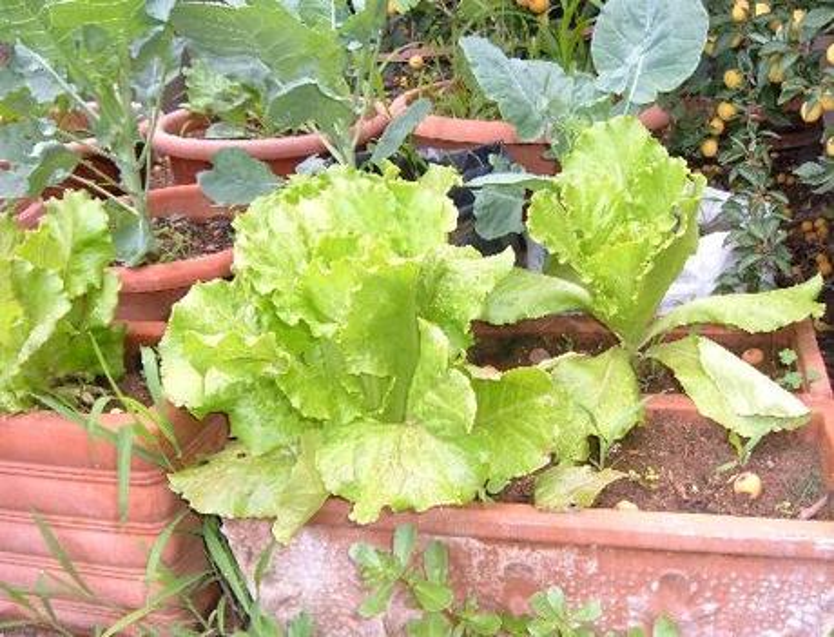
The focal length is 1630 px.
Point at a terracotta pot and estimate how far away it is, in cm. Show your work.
Location: (494, 133)
Endpoints: (392, 111), (664, 126)
Size in the image = sqrt((664 - 392)^2 + (126 - 111)^2) = 272 px
Actual size ≈ 30.4 cm
Distance = focal length * actual size / size in the image = 1630 * 30.4 / 272 = 182.2 cm
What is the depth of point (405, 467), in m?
1.30
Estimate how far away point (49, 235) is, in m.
1.49
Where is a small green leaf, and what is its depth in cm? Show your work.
Location: (572, 487)
Endpoints: (535, 494), (624, 474)
Size in the image = sqrt((624 - 535)^2 + (494 - 474)^2) = 91 px
Actual size ≈ 7.5 cm
Distance = focal length * actual size / size in the image = 1630 * 7.5 / 91 = 134.3 cm
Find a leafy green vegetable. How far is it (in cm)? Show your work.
Location: (356, 352)
Endpoints: (207, 284), (544, 461)
Size in the image = sqrt((544 - 207)^2 + (461 - 284)^2) = 381 px
Actual size ≈ 31.6 cm
Distance = focal length * actual size / size in the image = 1630 * 31.6 / 381 = 135.2 cm
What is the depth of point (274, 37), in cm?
146.4
